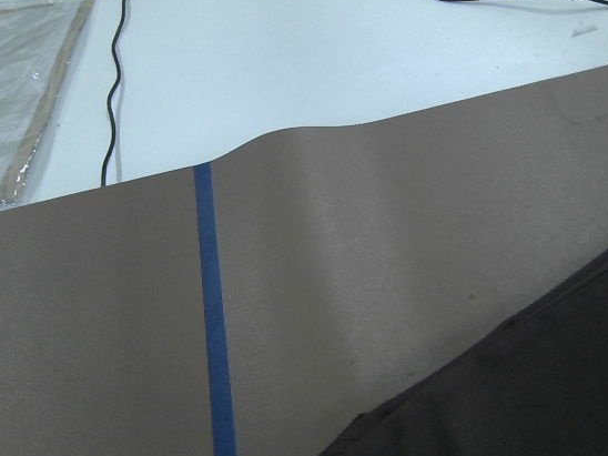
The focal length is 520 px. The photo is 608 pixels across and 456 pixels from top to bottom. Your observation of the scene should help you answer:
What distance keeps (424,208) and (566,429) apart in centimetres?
11.9

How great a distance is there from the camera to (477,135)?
0.28 m

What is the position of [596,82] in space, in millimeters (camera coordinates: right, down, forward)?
(162, -81, 284)

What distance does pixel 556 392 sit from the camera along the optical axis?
20.8cm

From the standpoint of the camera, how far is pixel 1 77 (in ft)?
1.78

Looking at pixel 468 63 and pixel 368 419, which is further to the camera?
pixel 468 63

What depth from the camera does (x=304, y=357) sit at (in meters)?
0.23

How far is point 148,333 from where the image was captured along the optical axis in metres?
0.26

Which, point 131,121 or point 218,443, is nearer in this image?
point 218,443

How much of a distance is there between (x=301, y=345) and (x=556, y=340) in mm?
112

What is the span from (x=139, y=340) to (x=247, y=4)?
1.341ft

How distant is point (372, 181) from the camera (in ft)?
0.91

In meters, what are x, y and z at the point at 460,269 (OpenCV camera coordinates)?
(0.075, 0.020, 0.243)

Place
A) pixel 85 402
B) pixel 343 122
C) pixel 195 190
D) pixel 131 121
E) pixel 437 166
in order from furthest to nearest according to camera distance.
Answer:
1. pixel 131 121
2. pixel 343 122
3. pixel 195 190
4. pixel 437 166
5. pixel 85 402

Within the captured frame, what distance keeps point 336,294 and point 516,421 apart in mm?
95

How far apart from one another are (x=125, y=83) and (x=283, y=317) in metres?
0.36

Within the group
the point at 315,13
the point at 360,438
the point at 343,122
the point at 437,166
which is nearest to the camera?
the point at 360,438

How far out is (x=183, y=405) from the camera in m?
0.23

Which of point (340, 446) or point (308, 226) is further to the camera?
point (308, 226)

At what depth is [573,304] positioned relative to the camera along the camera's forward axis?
0.23 m

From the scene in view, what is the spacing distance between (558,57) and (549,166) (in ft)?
0.74

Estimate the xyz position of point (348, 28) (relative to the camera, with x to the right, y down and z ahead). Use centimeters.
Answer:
(4.3, -19.1, 50.0)

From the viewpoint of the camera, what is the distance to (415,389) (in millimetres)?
216
